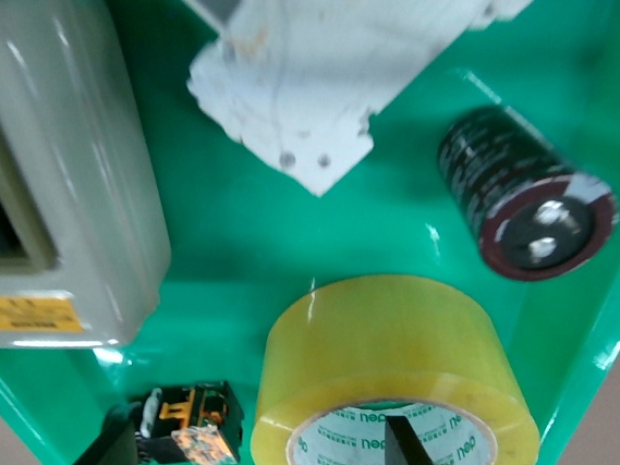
Distance from the fingertips to the green tray at pixel 255,242: 7.1 centimetres.
Distance from the fingertips to the yellow roll at pixel 366,349: 5.4 centimetres.
